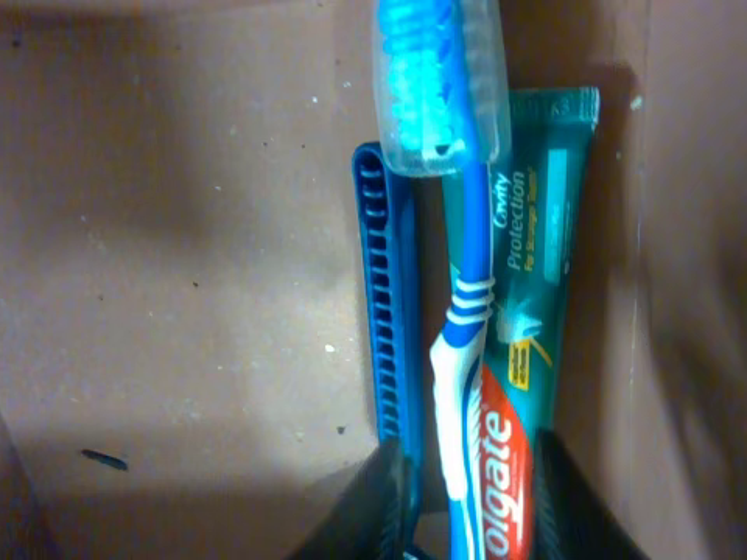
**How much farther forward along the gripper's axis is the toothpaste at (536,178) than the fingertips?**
about 29 millimetres

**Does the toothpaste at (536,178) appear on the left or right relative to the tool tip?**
right

